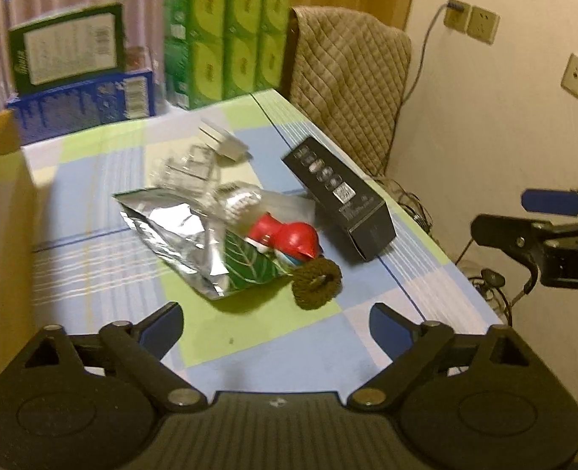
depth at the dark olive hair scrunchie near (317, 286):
28.9 centimeters
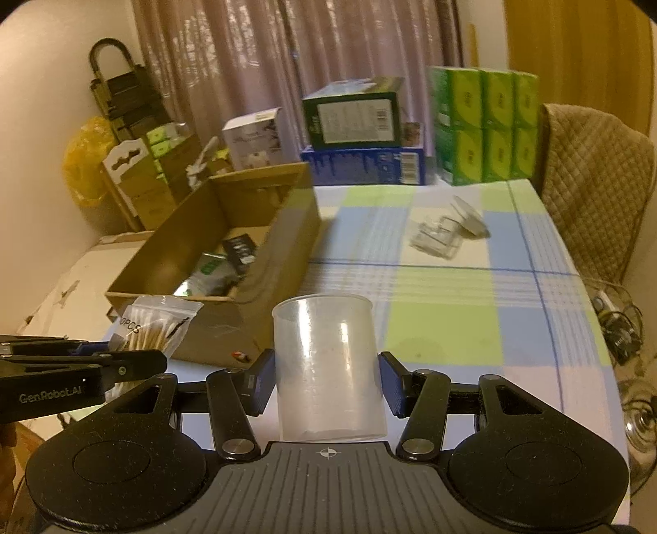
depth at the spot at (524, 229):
48.0 centimeters
